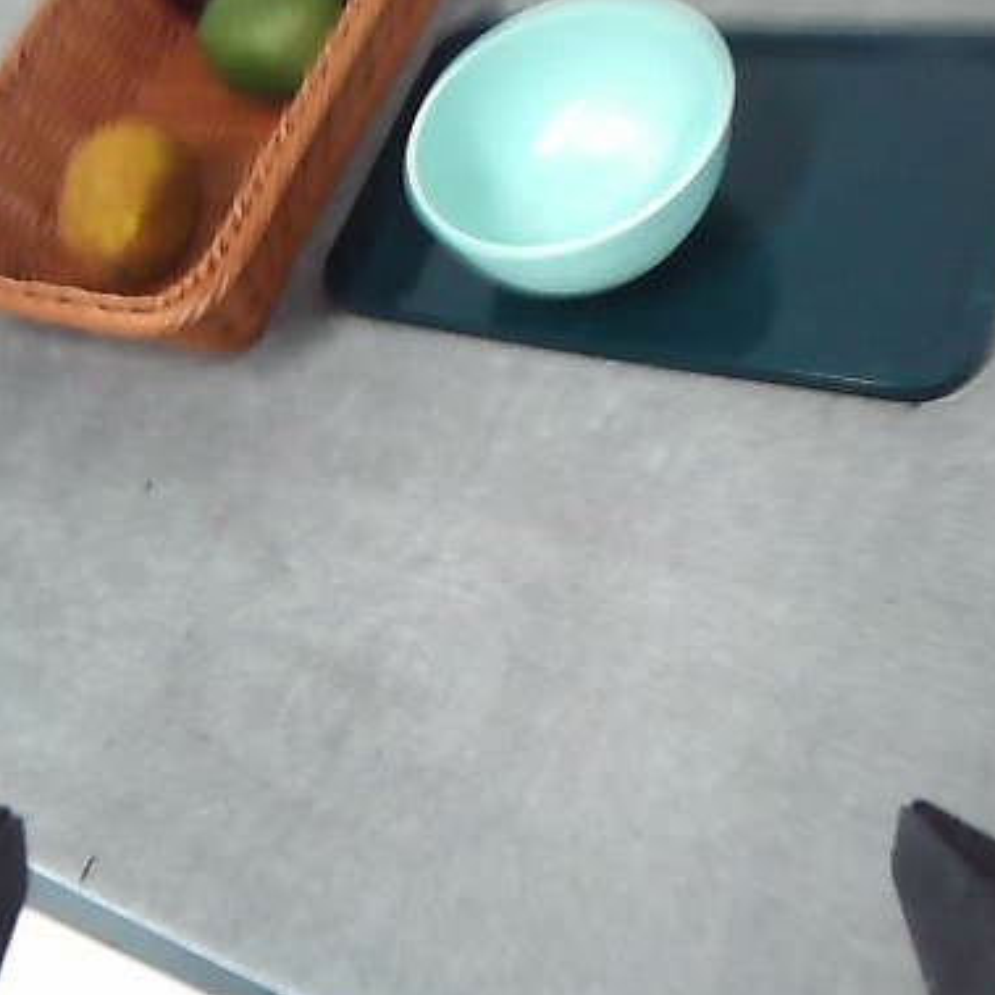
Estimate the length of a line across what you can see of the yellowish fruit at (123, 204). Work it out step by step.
True size: about 6.0 cm
Opposite edges: (59, 204), (200, 204)
Apparent size = 200 - 59 = 141 px
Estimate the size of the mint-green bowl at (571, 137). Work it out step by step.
True size: about 12.3 cm
Opposite edges: (471, 266), (688, 6)
Apparent size = sqrt((688 - 471)^2 + (266 - 6)^2) = 339 px
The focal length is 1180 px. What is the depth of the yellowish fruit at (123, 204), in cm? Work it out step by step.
Distance from the camera = focal length * true size / apparent size = 1180 * 6.0 / 141 = 50.2 cm
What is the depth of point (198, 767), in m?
0.43
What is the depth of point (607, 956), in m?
0.35
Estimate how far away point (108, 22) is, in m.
0.59
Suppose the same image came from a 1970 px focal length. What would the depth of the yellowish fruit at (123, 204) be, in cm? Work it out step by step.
Distance from the camera = focal length * true size / apparent size = 1970 * 6.0 / 141 = 83.8 cm
